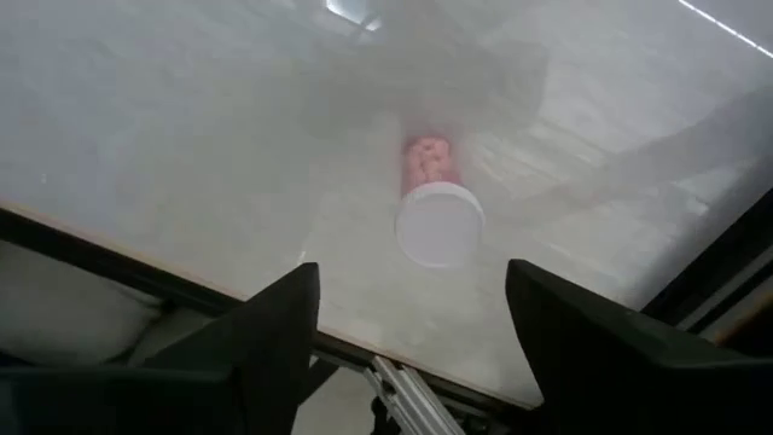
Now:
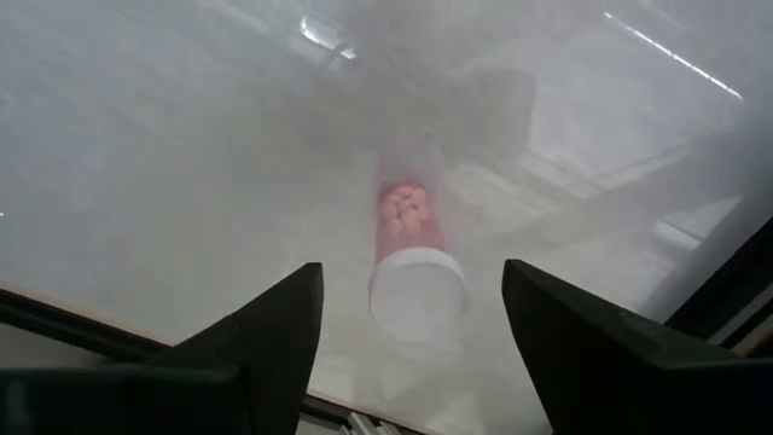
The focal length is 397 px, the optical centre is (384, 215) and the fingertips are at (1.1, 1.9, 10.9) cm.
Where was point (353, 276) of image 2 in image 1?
[378, 223]
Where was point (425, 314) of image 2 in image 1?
[447, 241]
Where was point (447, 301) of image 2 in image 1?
[466, 230]
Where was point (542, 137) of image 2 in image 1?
[558, 105]
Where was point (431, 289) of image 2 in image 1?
[451, 220]
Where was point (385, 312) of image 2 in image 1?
[410, 238]
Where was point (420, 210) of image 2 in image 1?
[442, 162]
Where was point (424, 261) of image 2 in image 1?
[444, 193]
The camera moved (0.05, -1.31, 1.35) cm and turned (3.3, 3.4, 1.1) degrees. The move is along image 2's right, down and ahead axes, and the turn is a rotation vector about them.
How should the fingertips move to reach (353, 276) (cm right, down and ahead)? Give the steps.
Match in image 1: (378, 223)
Lens distortion: small
With the camera's turn undone = (378, 223) rotated by (-3.3, -3.4, -1.1) degrees = (355, 246)
Disparity in y = 246 − 276 = -30 px
Pixels from centre = 246 − 215 = 31 px
Depth = (focal length × move down − pixels from centre × move ahead) ÷ disparity = (397 × (-1.31) − 31 × 1.35) ÷ (-30) = (-520.07 − 41.85) ÷ (-30) = -561.92 ÷ (-30) = 18.7 cm
Right of the camera = (x − centre x) × depth ÷ focal length = (353 − 384) × 18.7 ÷ 397 = -1.5 cm
Down from the camera = (y − centre y) × depth ÷ focal length = (276 − 215) × 18.7 ÷ 397 = 2.9 cm
Offset = (right, down, depth) − fingertips = (-1.5, 2.9, 18.7) − (1.1, 1.9, 10.9) = (-2.6, 1.0, 7.8) cm
Between the fingers? no
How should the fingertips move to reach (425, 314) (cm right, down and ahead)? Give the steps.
Match in image 1: (447, 241)
Lens distortion: small
With the camera's turn undone = (447, 241) rotated by (-3.3, -3.4, -1.1) degrees = (424, 263)
Disparity in y = 263 − 314 = -51 px
Pixels from centre = 263 − 215 = 48 px
Depth = (focal length × move down − pixels from centre × move ahead) ÷ disparity = (397 × (-1.31) − 48 × 1.35) ÷ (-51) = (-520.07 − 64.8) ÷ (-51) = -584.87 ÷ (-51) = 11.5 cm
Right of the camera = (x − centre x) × depth ÷ focal length = (425 − 384) × 11.5 ÷ 397 = 1.2 cm
Down from the camera = (y − centre y) × depth ÷ focal length = (314 − 215) × 11.5 ÷ 397 = 2.9 cm
Offset = (right, down, depth) − fingertips = (1.2, 2.9, 11.5) − (1.1, 1.9, 10.9) = (0.1, 1.0, 0.6) cm
Between the fingers? maybe
